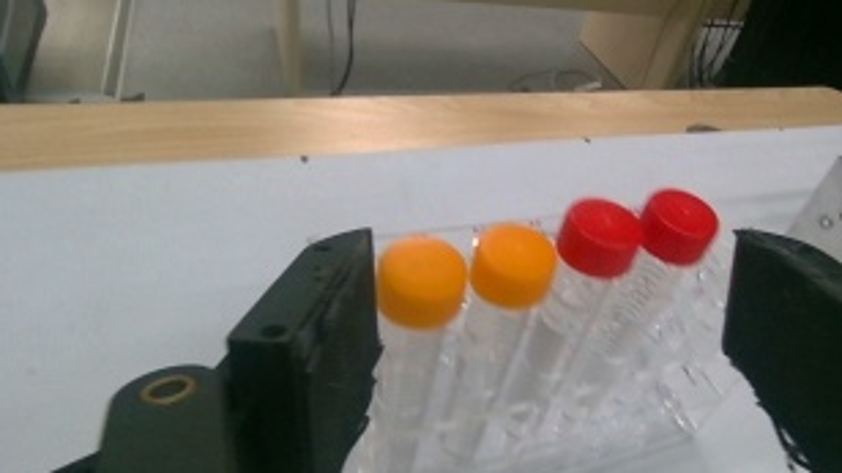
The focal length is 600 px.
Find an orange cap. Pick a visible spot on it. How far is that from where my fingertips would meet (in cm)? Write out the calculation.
Where the fingertips would meet: at (544, 273), depth ≈ 11.2 cm
Orange cap: at (422, 277), depth ≈ 13.4 cm
Ahead = object depth - fingertip depth = 13.4 - 11.2 = 2.2 cm
Right of the fingertips ≈ -2.5 cm
Down from the fingertips ≈ 0.1 cm
Distance = sqrt(ahead^2 + right^2 + down^2) = sqrt(2.2^2 + (-2.5)^2 + 0.1^2) = 3.3 cm
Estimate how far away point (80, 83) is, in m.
1.526
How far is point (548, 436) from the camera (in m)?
0.219
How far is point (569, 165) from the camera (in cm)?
40.4
